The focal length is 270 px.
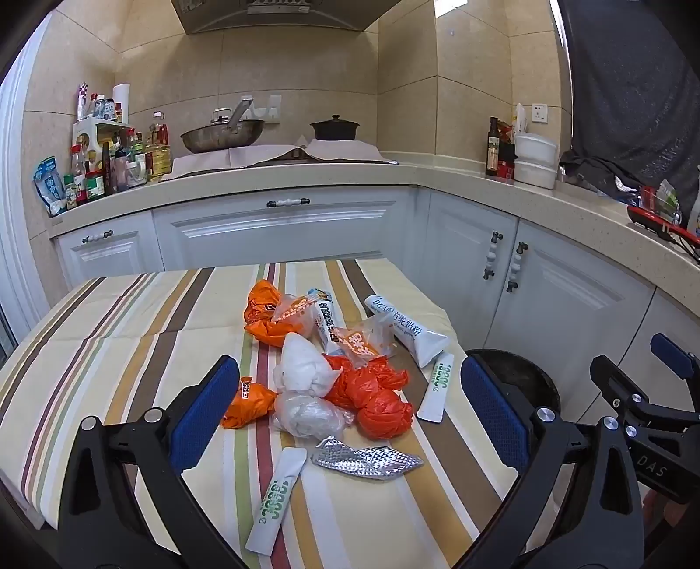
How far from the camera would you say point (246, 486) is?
0.149 metres

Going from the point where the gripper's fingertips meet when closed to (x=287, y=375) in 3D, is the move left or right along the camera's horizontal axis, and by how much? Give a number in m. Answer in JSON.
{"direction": "left", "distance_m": 0.049}

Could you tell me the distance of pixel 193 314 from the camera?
348mm

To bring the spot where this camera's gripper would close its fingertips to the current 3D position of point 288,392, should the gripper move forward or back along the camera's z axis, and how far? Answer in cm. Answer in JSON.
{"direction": "forward", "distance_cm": 6.0}

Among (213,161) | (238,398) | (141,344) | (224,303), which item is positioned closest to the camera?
(238,398)

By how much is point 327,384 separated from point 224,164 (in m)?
0.742

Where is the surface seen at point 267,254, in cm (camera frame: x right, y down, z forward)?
(-23.9, -8.2, 74.7)

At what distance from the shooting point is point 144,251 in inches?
23.30

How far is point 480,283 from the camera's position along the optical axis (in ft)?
2.104

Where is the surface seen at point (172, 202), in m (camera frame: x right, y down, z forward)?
(-0.471, -0.210, 0.575)

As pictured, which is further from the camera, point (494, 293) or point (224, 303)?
point (494, 293)

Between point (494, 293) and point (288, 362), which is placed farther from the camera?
point (494, 293)

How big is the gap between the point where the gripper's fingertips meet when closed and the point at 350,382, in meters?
0.087

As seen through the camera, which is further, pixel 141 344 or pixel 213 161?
pixel 213 161

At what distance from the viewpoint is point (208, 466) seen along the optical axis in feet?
0.517

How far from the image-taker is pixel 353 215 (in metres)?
0.792

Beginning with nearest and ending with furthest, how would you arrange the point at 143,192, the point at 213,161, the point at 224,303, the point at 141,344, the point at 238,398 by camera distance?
1. the point at 238,398
2. the point at 141,344
3. the point at 224,303
4. the point at 143,192
5. the point at 213,161

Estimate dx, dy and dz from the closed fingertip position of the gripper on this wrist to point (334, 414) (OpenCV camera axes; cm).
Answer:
(-1.2, 5.9, 4.5)

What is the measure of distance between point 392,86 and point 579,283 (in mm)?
1126

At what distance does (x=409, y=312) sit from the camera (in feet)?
1.221

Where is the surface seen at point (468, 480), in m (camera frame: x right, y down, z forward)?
(0.091, 0.154, 0.154)

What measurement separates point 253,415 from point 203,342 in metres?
0.148

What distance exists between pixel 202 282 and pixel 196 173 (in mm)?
368

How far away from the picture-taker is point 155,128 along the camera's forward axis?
68.3 cm

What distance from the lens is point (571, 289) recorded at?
39.2 cm

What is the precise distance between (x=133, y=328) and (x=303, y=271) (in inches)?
12.35

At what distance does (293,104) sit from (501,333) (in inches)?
48.31
